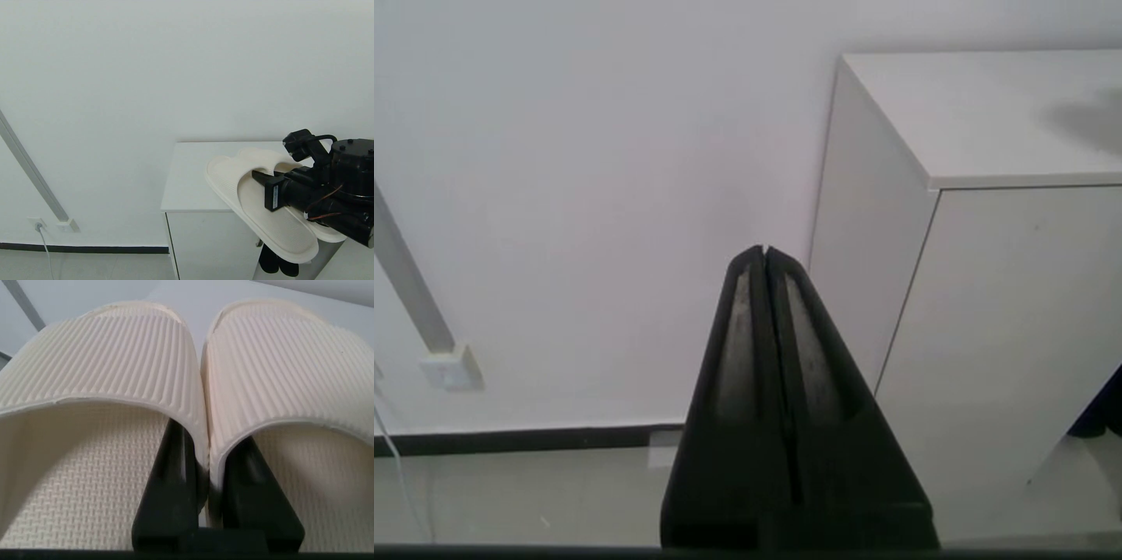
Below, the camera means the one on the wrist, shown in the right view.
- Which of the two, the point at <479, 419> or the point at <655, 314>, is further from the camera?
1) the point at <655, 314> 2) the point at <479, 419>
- 2) the point at <479, 419>
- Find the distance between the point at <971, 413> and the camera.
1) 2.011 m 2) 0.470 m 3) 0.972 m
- 2) 0.470 m
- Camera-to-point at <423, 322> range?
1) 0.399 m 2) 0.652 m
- 2) 0.652 m
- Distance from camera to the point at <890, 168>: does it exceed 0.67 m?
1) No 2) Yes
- 1) No
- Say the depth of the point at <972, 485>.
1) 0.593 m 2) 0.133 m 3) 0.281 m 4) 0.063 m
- 1) 0.593 m
